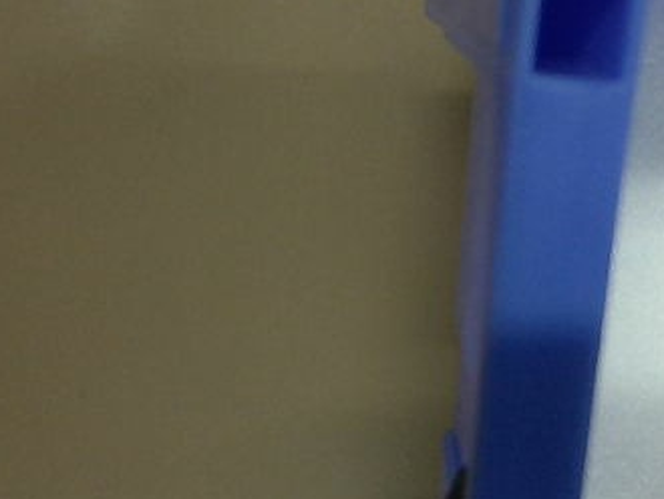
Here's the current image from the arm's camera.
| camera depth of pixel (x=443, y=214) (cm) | 30.7 |
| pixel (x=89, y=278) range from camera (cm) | 32.2 |
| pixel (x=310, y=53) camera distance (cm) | 29.5 |
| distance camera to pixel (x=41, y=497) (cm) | 34.5 |
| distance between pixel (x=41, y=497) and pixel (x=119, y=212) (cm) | 10.8 |
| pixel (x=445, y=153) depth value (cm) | 30.1 |
